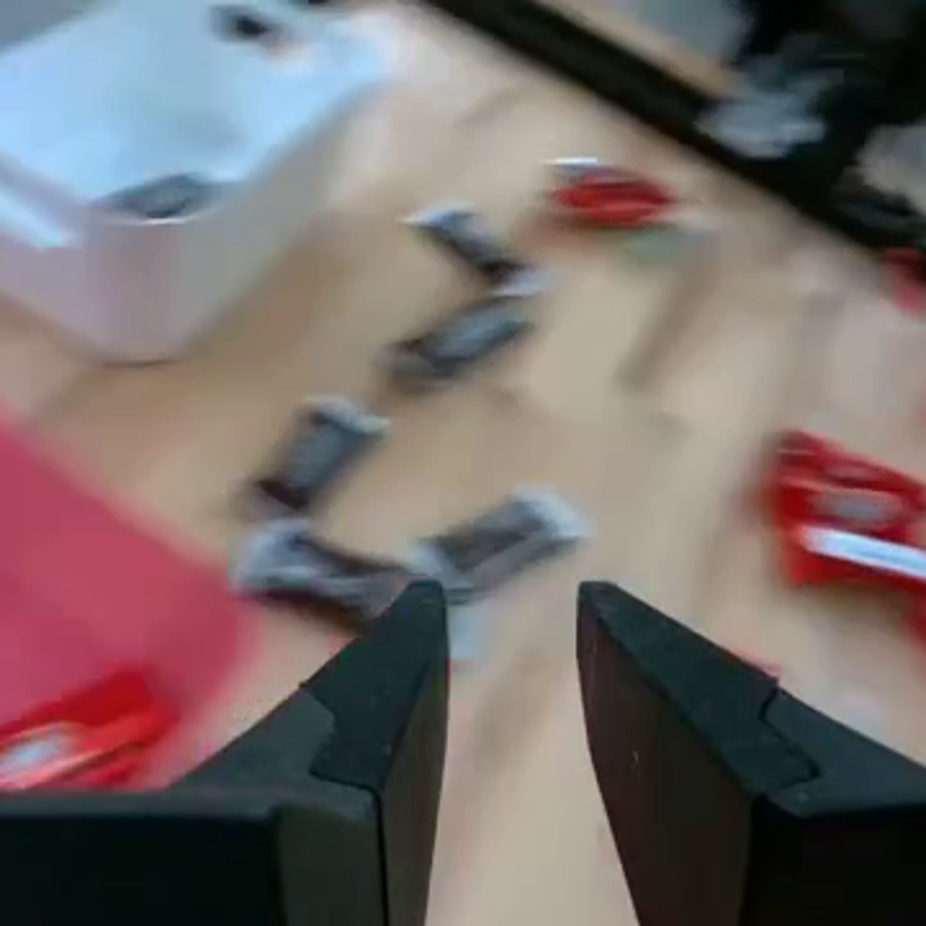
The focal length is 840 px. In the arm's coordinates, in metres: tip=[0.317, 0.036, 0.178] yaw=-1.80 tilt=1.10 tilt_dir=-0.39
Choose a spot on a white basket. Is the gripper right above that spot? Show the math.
White basket: at (111, 155)
Where the gripper would land: below the picture
Offset right in the picture ≈ -0.134 m
Offset up in the picture ≈ 0.337 m
Picture right, in the arm's axes = (cos(yaw), sin(yaw)) = (cos(-1.80), sin(-1.80)) = (-0.227, -0.974)
Picture up, in the arm's axes = (-sin(yaw), cos(yaw)) = (0.974, -0.227)
Move = offset right × picture right + offset up × picture up = -0.134 × (-0.227, -0.974) + 0.337 × (0.974, -0.227) = (0.359, 0.054) m
Goal = tip + move = (0.317, 0.036) + (0.359, 0.054) = (0.676, 0.090) m
Length of the move = √(0.359² + 0.054²) = 0.363 m
Lined up (within 0.02 m)? 0.363 ≥ 0.02, so no
